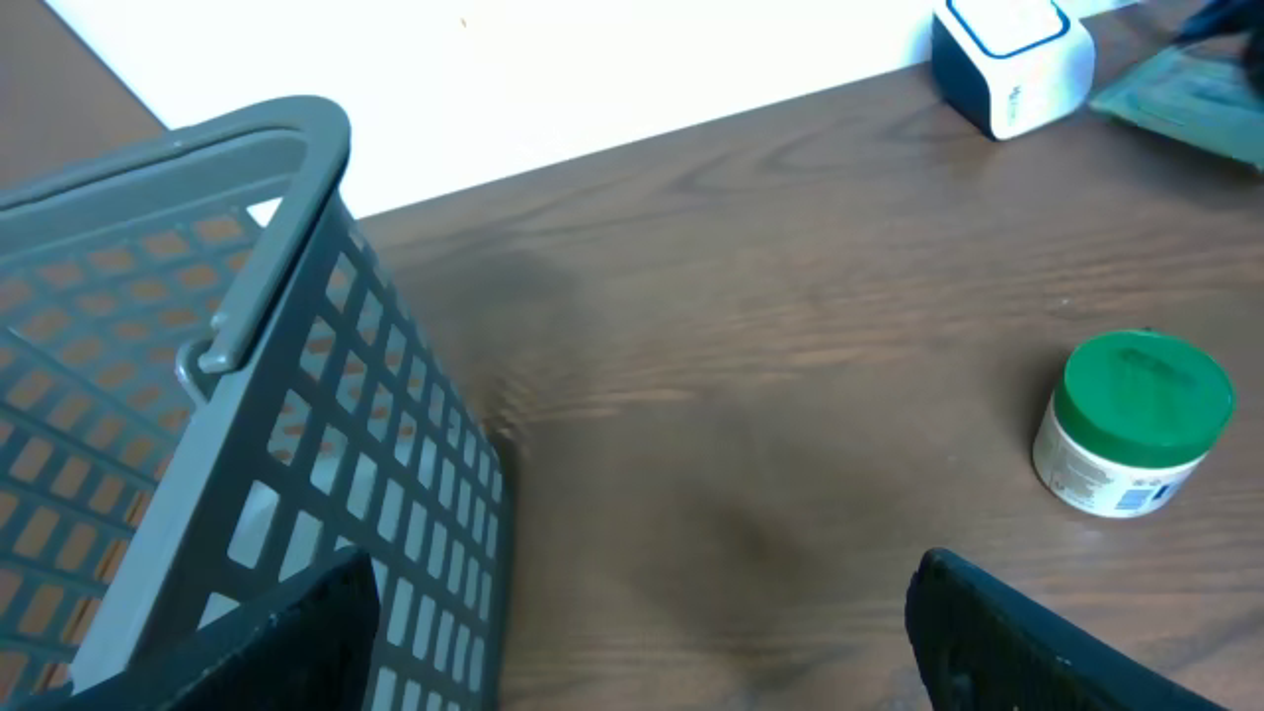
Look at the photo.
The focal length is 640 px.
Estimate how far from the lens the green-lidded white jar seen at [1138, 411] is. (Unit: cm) 29.4 cm
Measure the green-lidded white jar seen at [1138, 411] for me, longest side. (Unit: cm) 9.8 cm
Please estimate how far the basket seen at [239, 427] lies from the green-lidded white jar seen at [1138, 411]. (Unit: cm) 36.4 cm
